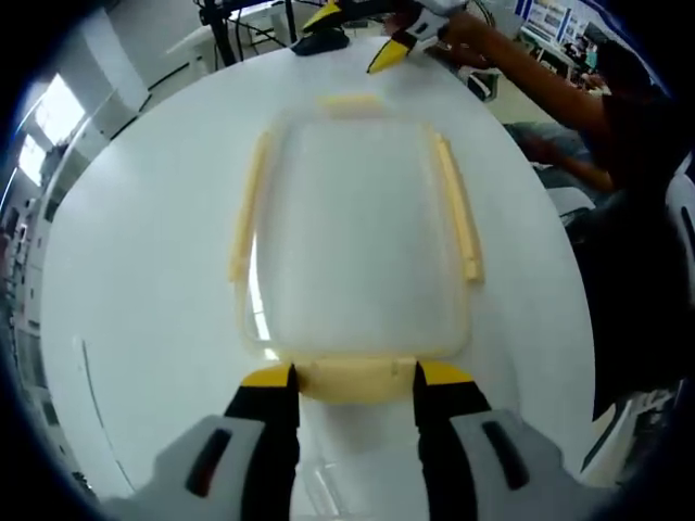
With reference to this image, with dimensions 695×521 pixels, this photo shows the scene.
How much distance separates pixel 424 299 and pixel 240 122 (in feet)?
0.784

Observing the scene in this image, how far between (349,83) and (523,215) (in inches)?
8.87

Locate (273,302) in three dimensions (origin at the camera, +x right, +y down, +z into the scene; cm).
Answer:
(-4.8, 2.6, 13.1)

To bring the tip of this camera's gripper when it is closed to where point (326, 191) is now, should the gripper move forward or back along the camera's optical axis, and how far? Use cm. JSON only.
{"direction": "forward", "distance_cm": 3.0}

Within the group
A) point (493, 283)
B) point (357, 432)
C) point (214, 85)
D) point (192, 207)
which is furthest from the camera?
point (214, 85)

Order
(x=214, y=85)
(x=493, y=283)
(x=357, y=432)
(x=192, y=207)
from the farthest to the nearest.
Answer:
(x=214, y=85) → (x=192, y=207) → (x=493, y=283) → (x=357, y=432)

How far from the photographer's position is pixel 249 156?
0.170 m

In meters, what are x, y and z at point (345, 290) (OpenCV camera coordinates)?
(-0.004, 0.018, 0.133)

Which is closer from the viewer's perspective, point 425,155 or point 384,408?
point 384,408

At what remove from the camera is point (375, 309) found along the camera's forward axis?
0.423 ft

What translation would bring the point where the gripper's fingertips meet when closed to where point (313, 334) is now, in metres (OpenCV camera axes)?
(-0.020, -0.007, 0.001)

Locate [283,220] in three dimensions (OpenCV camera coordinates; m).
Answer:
(-0.046, -0.026, 0.147)

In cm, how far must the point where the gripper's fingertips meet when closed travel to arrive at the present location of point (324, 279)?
4.2

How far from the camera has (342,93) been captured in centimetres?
19.5

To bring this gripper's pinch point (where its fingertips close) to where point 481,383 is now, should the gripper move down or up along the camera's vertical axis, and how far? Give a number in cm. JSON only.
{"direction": "down", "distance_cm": 2.8}

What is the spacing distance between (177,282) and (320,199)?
128 mm

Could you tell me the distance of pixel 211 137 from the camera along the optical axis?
185 millimetres

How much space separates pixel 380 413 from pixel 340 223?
0.120 m

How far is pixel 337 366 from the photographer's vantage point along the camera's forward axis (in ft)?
0.318

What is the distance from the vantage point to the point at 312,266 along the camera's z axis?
0.452 ft

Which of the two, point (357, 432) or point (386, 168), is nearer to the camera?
point (357, 432)

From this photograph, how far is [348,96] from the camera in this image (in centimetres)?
19.3

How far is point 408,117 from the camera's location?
0.590 ft

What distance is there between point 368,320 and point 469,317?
0.064m

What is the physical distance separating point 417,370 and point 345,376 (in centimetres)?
3.4

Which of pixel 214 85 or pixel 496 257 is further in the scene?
pixel 214 85

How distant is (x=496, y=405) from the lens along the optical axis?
0.105 meters
